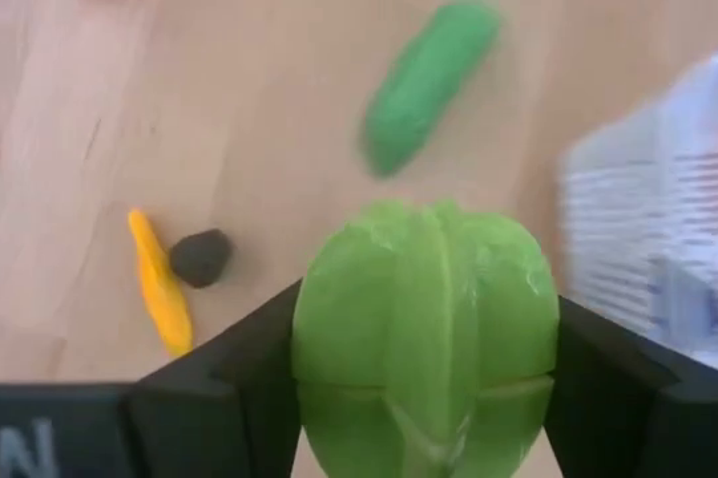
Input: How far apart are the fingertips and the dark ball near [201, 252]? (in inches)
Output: 4.4 in.
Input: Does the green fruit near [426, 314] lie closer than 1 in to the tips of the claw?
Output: No.
